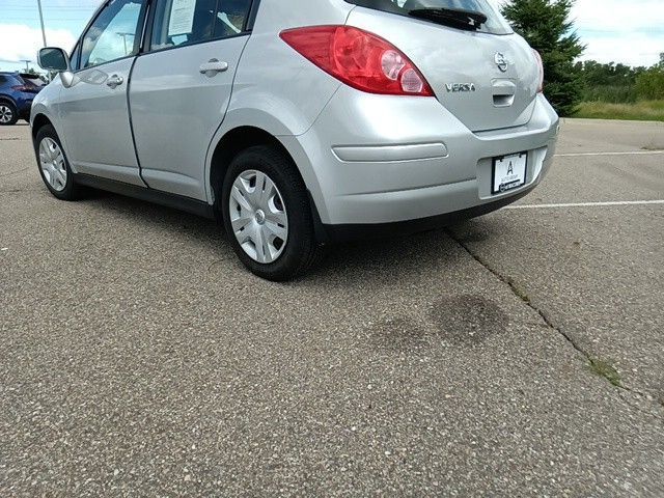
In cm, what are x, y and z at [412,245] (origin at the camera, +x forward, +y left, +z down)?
(331, -50, -2)

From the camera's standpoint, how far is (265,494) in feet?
4.67

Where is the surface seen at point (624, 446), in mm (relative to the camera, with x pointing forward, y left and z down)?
(1579, -870, 589)

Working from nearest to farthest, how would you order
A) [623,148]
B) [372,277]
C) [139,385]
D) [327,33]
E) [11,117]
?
[139,385]
[327,33]
[372,277]
[623,148]
[11,117]

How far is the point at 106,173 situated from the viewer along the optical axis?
3.85 metres

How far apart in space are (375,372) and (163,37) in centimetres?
243

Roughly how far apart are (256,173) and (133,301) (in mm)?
867

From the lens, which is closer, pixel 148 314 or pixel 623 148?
pixel 148 314

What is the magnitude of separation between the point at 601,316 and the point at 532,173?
2.89ft

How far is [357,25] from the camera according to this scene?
87.0 inches

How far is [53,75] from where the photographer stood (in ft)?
14.9

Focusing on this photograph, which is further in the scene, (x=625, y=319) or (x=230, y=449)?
(x=625, y=319)

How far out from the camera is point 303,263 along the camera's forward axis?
2.63 m

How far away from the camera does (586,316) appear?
2379mm

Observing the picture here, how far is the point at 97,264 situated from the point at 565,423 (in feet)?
8.44

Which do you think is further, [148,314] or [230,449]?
[148,314]

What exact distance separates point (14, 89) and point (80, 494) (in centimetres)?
1588

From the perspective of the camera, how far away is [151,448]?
62.4 inches

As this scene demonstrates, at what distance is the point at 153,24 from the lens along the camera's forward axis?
327cm

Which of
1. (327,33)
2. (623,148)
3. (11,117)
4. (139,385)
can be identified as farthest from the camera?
(11,117)

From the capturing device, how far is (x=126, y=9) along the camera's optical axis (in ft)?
11.8

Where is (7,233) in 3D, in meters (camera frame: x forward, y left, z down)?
(3.68, 2.25, -0.10)

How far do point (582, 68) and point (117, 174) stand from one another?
29715mm
